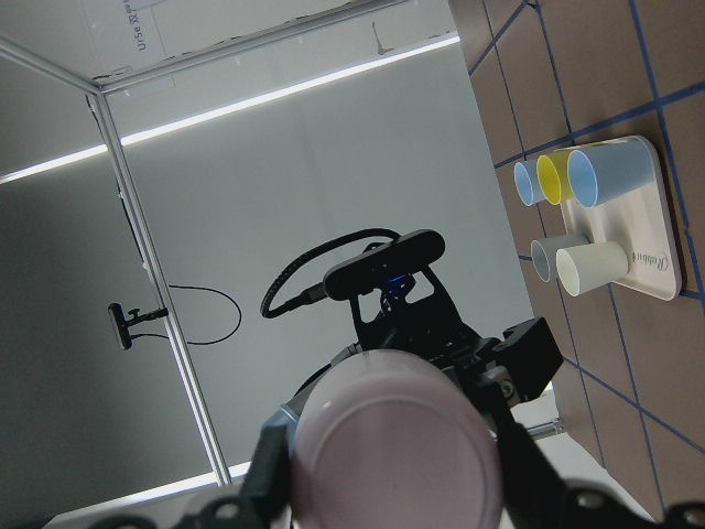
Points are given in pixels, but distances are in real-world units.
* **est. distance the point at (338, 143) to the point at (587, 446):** 68.4 inches.
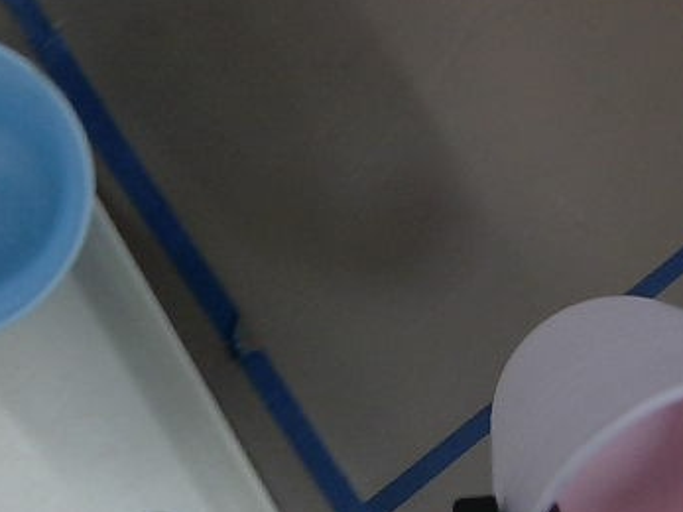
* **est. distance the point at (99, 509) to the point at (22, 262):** 3.5 inches.
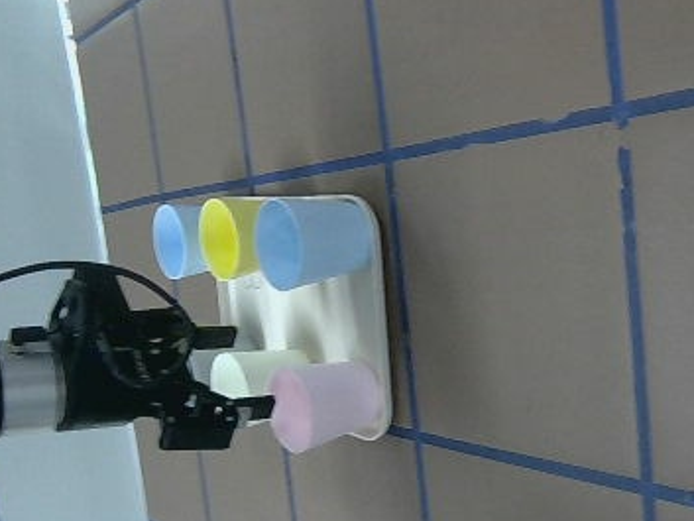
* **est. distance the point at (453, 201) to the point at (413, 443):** 8.6 inches.
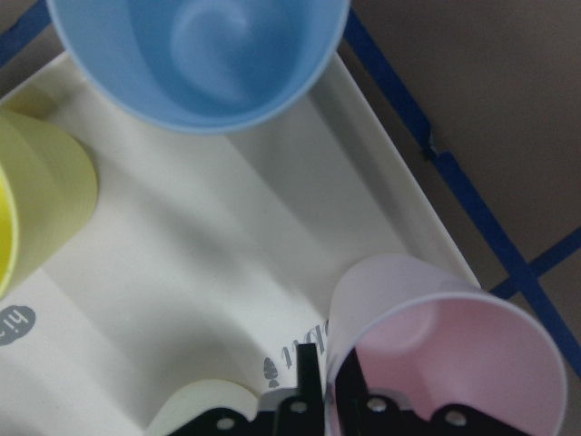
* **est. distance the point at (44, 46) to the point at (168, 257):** 4.2 inches.
